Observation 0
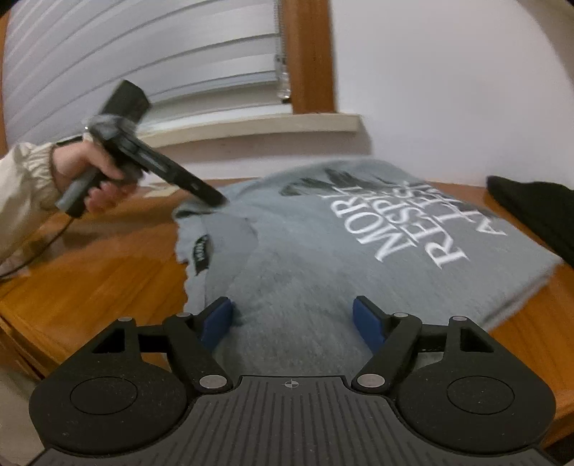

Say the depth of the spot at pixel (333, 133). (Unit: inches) 15.9
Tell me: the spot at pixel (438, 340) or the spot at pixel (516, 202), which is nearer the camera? spot at pixel (438, 340)
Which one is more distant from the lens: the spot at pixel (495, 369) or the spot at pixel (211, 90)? spot at pixel (211, 90)
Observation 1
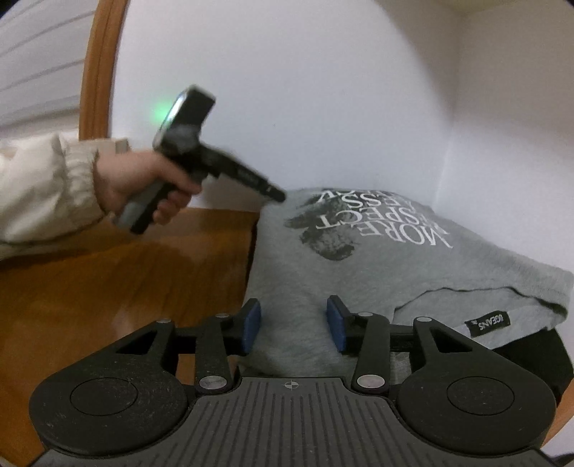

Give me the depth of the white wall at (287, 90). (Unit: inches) 14.5
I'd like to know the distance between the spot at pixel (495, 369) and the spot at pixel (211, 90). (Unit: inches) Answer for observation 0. 22.2
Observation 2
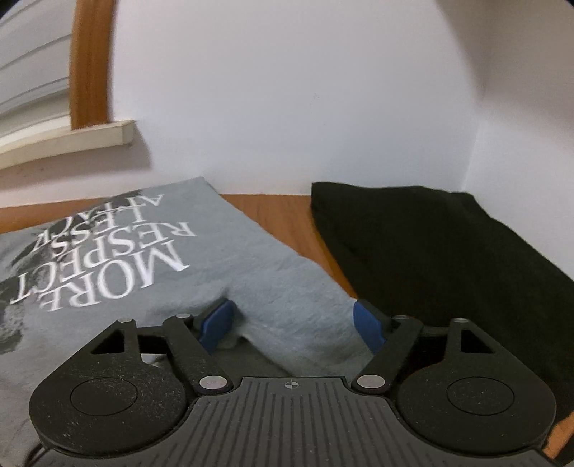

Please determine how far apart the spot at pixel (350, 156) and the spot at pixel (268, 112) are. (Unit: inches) 5.2
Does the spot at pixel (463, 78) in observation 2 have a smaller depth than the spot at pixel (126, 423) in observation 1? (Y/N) N
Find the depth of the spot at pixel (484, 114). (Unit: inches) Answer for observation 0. 13.2
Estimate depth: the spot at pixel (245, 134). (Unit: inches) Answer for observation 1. 15.5
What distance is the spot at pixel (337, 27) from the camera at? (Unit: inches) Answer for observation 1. 12.8
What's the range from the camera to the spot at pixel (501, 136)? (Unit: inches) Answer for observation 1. 11.6
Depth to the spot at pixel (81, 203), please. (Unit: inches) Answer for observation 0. 8.9
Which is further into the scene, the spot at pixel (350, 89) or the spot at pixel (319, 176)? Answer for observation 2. spot at pixel (319, 176)
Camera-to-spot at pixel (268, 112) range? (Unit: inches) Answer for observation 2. 12.3
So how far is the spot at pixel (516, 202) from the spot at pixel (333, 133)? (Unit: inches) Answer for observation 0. 12.7
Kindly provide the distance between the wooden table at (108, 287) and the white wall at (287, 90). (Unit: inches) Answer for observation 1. 14.6
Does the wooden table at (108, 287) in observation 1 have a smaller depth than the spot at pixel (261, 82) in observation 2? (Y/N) Y
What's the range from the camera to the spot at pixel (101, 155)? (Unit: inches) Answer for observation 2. 11.4
